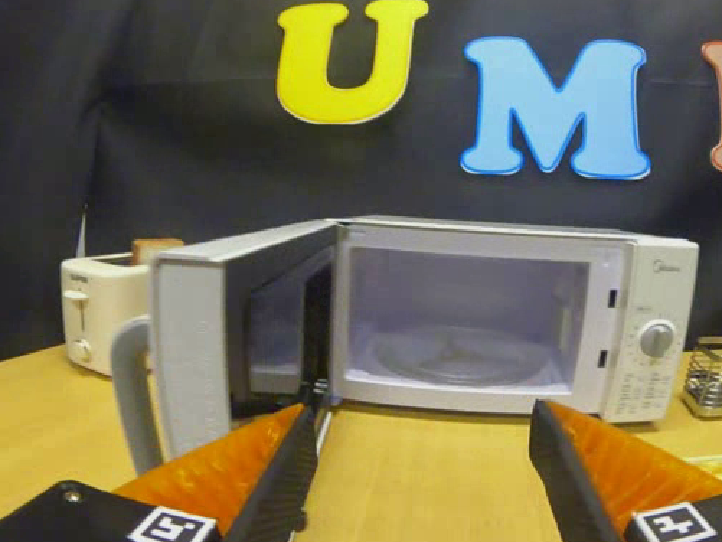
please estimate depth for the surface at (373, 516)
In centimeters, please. 32.6 cm from the camera.
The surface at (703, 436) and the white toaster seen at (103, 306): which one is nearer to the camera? The surface at (703, 436), it seems.
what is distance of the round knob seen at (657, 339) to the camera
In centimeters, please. 40.6 cm.
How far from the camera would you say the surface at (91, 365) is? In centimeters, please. Somewhere near 56.9 cm.
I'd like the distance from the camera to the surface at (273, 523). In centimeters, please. Its depth is about 10.0 cm.
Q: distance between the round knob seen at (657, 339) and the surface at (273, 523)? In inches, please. Estimated: 17.4 in.
